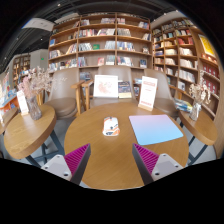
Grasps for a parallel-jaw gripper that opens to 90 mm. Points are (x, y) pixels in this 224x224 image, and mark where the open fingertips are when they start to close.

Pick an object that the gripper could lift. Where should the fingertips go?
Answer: [[101, 126], [119, 126]]

